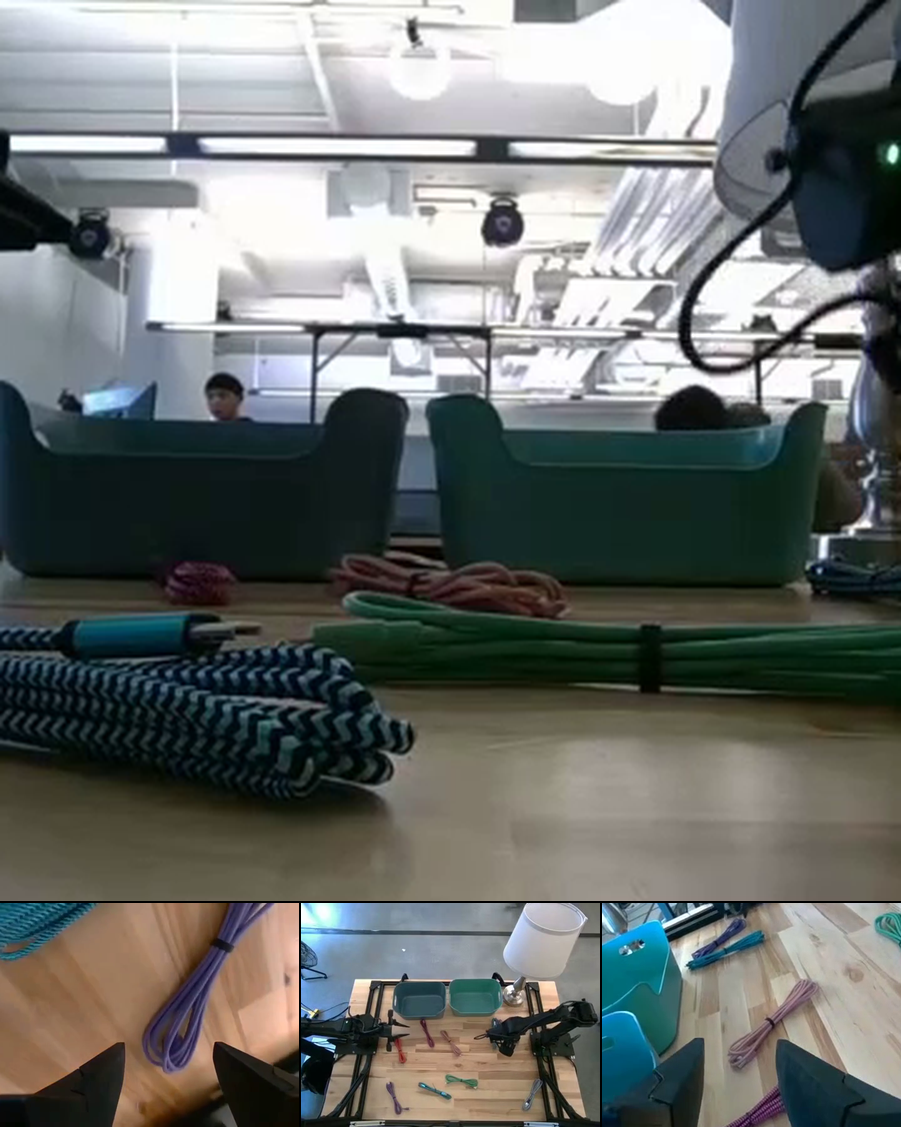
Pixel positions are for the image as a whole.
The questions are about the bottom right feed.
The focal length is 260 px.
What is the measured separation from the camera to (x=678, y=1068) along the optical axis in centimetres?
7.5

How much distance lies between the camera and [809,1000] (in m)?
0.377

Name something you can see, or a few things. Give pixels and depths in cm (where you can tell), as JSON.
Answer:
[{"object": "teal bin", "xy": [621, 983], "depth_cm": 55.7}, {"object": "magenta braided cable", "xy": [743, 1123]}]

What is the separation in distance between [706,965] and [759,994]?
0.618 feet

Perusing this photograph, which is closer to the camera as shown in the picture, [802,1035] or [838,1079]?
[838,1079]

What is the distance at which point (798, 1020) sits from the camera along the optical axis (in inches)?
14.15

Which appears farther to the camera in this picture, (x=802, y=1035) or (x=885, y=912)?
(x=885, y=912)

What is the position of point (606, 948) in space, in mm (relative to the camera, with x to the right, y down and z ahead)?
(-308, -141, 522)

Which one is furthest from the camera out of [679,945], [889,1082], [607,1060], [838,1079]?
[679,945]

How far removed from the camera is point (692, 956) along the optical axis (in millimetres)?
591

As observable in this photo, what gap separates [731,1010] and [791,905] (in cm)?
33.0

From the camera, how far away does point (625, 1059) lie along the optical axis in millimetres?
322

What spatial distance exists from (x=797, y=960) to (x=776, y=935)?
0.111 meters

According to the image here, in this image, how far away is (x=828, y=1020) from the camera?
342 mm

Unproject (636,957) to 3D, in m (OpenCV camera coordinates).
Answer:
(-0.250, -0.127, 0.543)

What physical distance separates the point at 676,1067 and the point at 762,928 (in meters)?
0.549

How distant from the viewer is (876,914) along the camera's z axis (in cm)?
46.3

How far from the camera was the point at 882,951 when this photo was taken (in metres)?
0.393
